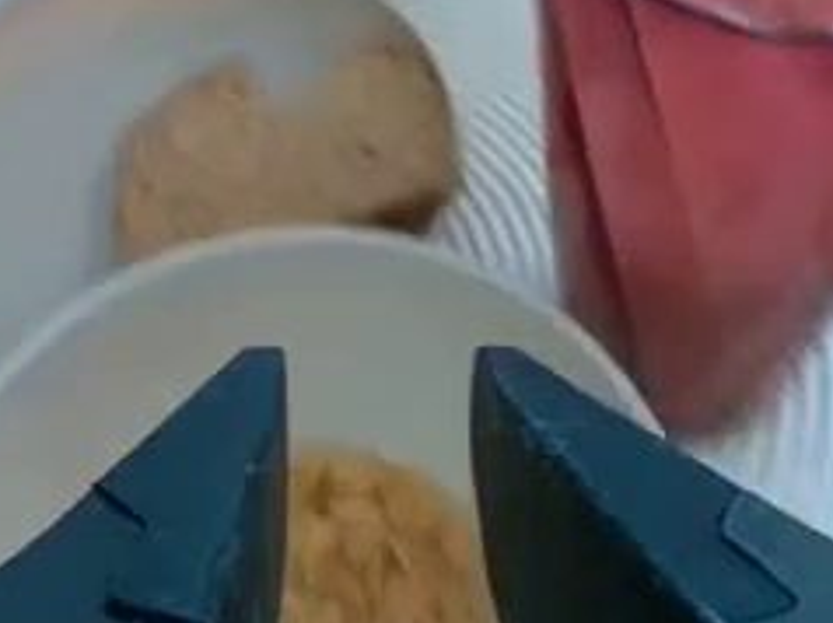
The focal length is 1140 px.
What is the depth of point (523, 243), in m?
0.329
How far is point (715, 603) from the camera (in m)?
0.061
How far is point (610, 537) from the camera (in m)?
0.071
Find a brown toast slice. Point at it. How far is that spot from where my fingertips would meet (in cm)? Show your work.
Where the fingertips would meet: at (405, 413), depth ≈ 10.9 cm
Brown toast slice: at (243, 162), depth ≈ 34.2 cm
Ahead = object depth - fingertip depth = 34.2 - 10.9 = 23.3 cm
Right of the fingertips ≈ -2.6 cm
Down from the fingertips ≈ -3.5 cm
Distance = √(ahead² + right² + down²) = √(23.3² + (-2.6)² + (-3.5)²) = 23.7 cm
